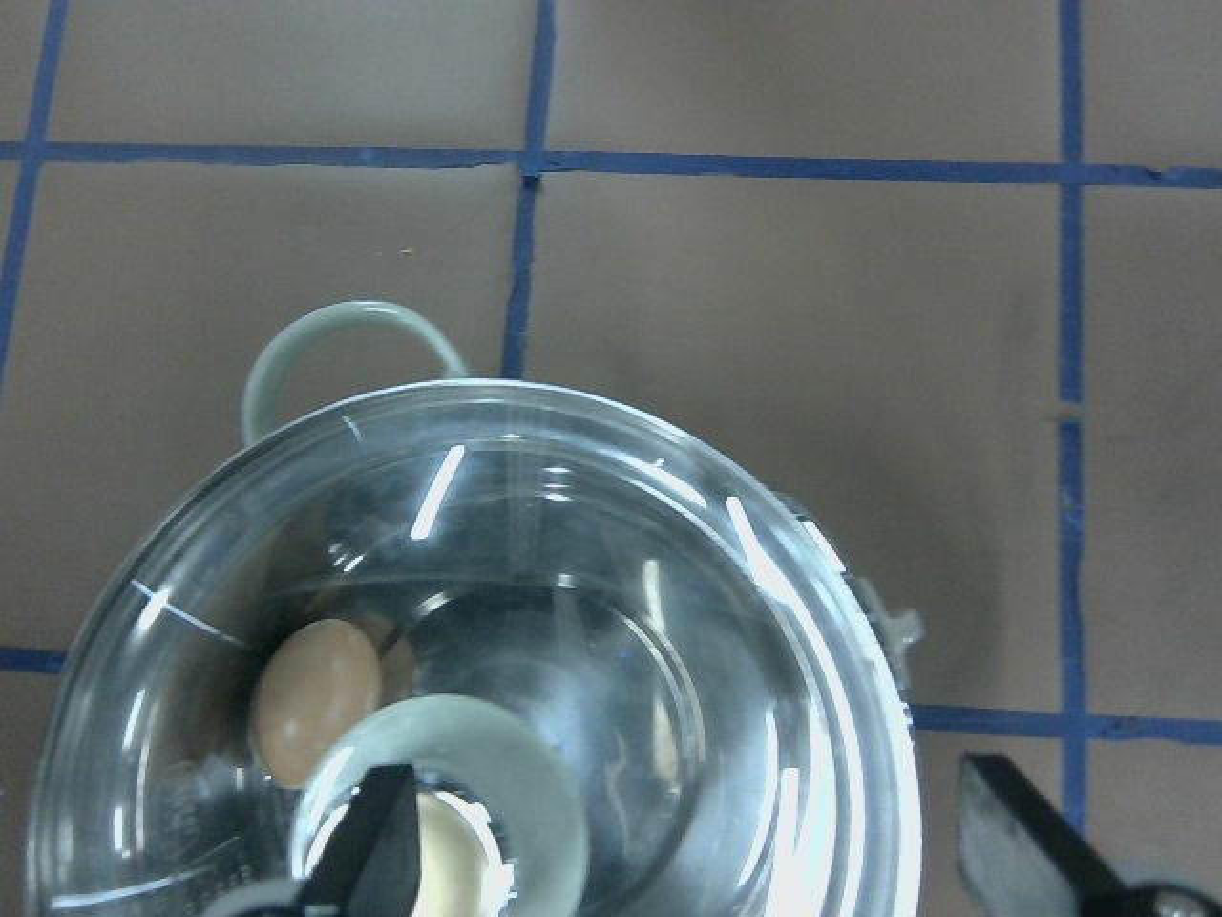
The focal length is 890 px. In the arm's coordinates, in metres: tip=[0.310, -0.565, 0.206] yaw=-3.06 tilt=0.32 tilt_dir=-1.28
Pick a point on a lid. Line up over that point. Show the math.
Lid: at (545, 554)
Going straight down, the gripper lands at: (682, 708)
Gap right in the picture ≈ -0.049 m
Gap up in the picture ≈ 0.056 m
Picture right, in the arm's axes = (cos(yaw), sin(yaw)) = (cos(-3.06), sin(-3.06)) = (-0.997, -0.082)
Picture up, in the arm's axes = (-sin(yaw), cos(yaw)) = (0.082, -0.997)
Move = gap right × picture right + gap up × picture up = -0.049 × (-0.997, -0.082) + 0.056 × (0.082, -0.997) = (0.053, -0.052) m
Target = tip + move = (0.310, -0.565) + (0.053, -0.052) = (0.363, -0.617) m
Length of the move = √(0.053² + (-0.052)²) = 0.074 m
Lined up before moving (within 0.02 m)? 0.074 ≥ 0.02, so no
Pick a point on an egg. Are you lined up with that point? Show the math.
Egg: at (319, 686)
Going straight down, the gripper lands at: (682, 708)
Gap right in the picture ≈ -0.124 m
Gap up in the picture ≈ 0.011 m
Picture right, in the arm's axes = (cos(yaw), sin(yaw)) = (cos(-3.06), sin(-3.06)) = (-0.997, -0.082)
Picture up, in the arm's axes = (-sin(yaw), cos(yaw)) = (0.082, -0.997)
Move = gap right × picture right + gap up × picture up = -0.124 × (-0.997, -0.082) + 0.011 × (0.082, -0.997) = (0.125, -0.001) m
Target = tip + move = (0.310, -0.565) + (0.125, -0.001) = (0.435, -0.566) m
Length of the move = √(0.125² + (-0.001)²) = 0.125 m
Lined up (within 0.02 m)? 0.125 ≥ 0.02, so no
